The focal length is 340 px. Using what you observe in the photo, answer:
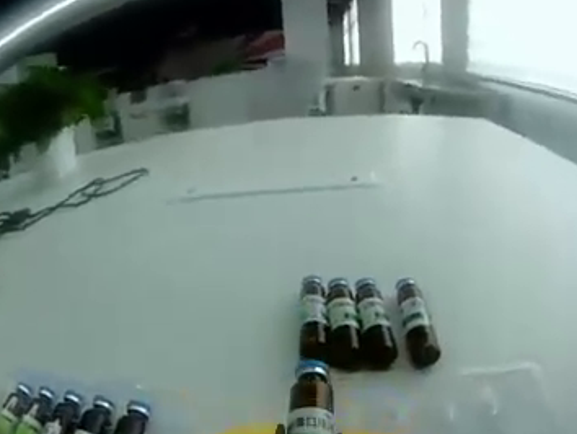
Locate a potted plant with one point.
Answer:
(35,115)

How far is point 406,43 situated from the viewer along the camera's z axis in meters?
2.99

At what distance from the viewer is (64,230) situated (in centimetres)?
44.1

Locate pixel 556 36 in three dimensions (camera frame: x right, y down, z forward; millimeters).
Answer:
(1065, -808, 962)

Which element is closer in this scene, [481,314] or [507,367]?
[507,367]

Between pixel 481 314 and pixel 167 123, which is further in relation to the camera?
pixel 167 123

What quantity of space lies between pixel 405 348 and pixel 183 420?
0.13m

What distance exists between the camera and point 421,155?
545 millimetres

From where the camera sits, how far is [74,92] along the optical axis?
0.69 m

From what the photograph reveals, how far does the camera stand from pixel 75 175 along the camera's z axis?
77.8 cm

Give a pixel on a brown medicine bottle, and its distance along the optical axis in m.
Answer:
(308, 421), 0.096 m

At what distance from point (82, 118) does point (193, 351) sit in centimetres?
79.8

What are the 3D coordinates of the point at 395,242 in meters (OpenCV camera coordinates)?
(0.096, 0.022, 0.300)

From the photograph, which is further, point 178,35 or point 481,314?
point 178,35

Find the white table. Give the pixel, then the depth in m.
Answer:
(206, 268), 0.294 m

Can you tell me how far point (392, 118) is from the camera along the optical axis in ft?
2.95

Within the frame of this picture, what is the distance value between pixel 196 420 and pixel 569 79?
1.55 metres

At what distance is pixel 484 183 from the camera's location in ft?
1.37

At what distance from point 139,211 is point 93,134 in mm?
4261

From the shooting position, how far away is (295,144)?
0.67 metres
